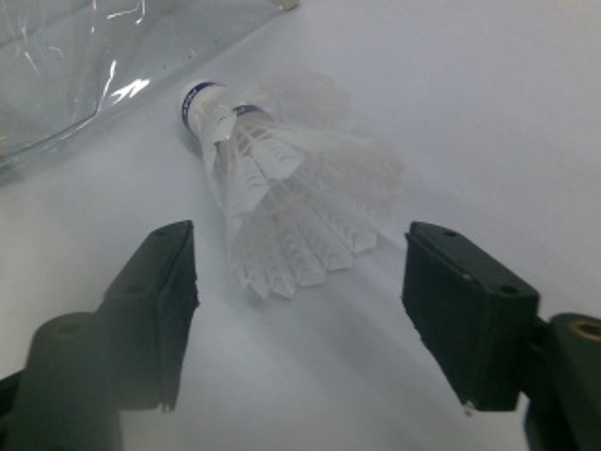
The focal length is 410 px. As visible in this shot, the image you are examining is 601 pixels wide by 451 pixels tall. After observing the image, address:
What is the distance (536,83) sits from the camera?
200 mm

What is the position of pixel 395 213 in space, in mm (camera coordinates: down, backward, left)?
(-5, -168, -38)

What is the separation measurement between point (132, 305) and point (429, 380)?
10.5 centimetres

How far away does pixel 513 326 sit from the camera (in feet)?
0.239

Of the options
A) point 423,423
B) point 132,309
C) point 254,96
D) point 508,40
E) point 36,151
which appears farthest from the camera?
point 508,40

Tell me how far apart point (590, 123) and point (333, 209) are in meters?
0.118

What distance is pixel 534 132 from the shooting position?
18.5cm

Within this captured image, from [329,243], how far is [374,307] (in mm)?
30

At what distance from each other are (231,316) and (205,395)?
0.028 meters

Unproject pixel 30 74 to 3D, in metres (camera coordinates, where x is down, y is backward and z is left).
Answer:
(-0.090, -0.227, 0.160)

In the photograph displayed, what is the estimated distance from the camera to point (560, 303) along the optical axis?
0.147 m

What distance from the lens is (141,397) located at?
0.232 feet

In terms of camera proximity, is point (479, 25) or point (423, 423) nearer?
point (423, 423)

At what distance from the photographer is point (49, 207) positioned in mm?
178

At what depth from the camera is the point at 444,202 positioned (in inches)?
6.68

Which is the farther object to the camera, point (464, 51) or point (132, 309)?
point (464, 51)

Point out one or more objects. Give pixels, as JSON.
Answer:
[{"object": "white feather shuttlecock", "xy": [290, 188]}, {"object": "clear bag", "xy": [8, 57]}]

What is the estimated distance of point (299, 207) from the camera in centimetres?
16.9
